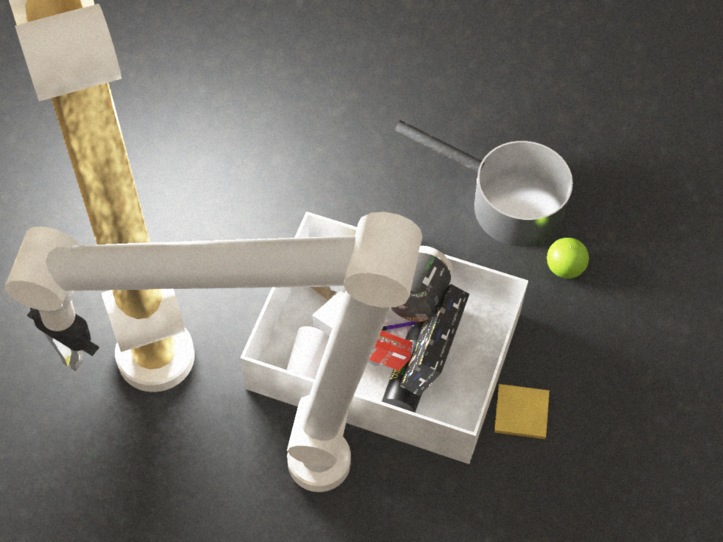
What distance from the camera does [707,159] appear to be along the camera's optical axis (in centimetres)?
248.6

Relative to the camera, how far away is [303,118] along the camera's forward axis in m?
2.523

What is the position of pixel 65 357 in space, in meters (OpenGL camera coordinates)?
(-0.452, -0.133, -1.999)

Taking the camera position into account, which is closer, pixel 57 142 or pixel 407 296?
pixel 407 296

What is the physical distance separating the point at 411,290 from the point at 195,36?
0.809 metres

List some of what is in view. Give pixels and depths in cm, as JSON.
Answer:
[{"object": "tile", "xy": [522, 411], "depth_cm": 221.0}, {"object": "box", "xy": [392, 351], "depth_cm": 215.0}]

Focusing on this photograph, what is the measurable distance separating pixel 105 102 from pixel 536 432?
924mm

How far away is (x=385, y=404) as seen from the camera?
82.40 inches

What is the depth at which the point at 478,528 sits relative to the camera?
6.945 ft

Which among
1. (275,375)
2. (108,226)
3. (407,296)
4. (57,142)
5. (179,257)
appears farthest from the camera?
(57,142)

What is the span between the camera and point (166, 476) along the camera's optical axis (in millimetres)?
2154

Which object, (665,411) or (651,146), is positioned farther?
(651,146)

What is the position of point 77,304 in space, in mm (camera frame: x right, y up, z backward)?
(-502, -59, -2313)

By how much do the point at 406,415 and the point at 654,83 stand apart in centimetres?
92.1

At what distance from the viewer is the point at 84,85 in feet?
5.490

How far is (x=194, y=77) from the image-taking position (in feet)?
8.434

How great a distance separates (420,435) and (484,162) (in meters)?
0.533

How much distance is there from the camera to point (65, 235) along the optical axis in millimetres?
1761
